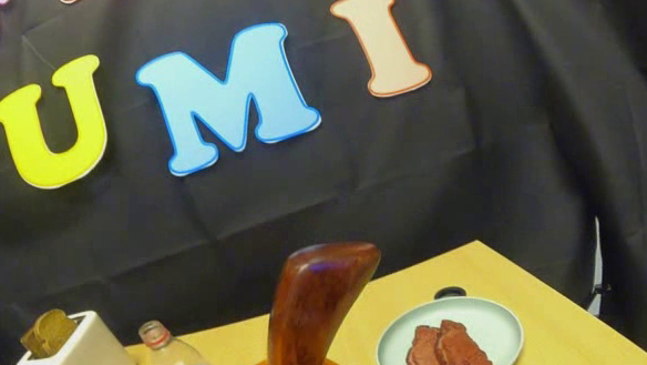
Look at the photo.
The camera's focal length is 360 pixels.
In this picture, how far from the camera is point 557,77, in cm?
Roughly 61.1 cm from the viewpoint.
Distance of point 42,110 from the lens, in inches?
Looks like 24.8 in.
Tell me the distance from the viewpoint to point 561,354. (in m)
0.305 m or so.
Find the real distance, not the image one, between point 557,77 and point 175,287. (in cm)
That's roughly 99.3 cm.
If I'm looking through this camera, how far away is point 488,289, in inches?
Roughly 19.8 in.
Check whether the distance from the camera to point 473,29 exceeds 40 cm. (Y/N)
Y
